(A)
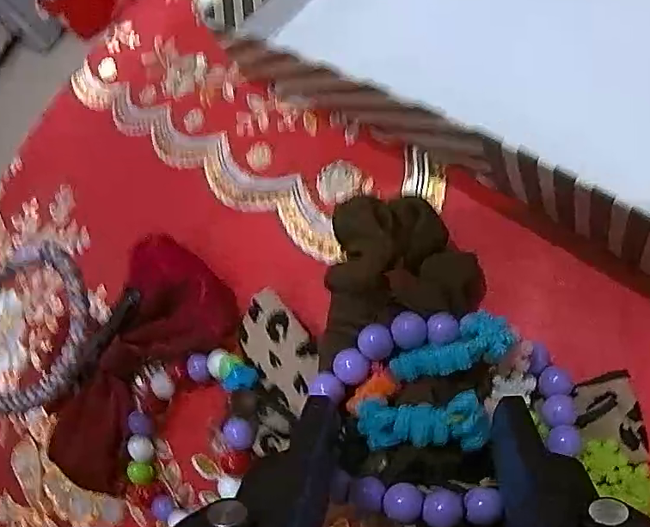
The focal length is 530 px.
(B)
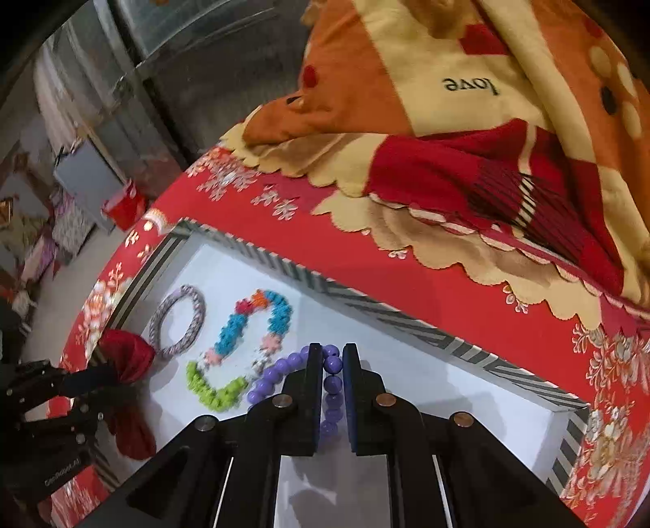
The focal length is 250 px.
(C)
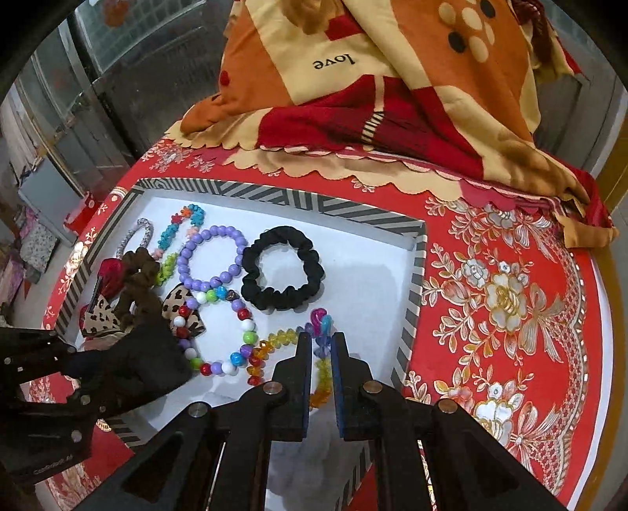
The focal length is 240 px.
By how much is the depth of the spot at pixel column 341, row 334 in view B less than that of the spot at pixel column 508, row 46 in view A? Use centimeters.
3.3cm
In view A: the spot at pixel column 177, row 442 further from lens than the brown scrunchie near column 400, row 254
Yes
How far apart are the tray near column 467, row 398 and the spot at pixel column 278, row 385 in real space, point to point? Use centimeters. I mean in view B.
11.5cm
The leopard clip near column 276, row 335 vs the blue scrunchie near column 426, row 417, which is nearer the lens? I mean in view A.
The blue scrunchie
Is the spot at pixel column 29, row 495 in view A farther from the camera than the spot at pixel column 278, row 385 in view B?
Yes
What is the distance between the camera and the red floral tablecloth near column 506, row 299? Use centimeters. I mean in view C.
15.8cm
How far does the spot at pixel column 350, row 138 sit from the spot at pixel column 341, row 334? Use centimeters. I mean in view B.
18.0cm
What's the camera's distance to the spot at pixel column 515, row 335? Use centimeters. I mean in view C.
14.4cm
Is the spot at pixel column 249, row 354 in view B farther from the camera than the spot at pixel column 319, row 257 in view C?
No
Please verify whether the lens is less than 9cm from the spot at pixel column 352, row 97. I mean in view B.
No
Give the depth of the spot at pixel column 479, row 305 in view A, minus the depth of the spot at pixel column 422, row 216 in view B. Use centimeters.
-3.1cm
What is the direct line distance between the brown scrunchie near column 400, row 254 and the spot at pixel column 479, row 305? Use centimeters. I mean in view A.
2.8cm
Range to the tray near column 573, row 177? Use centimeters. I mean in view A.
11.8cm
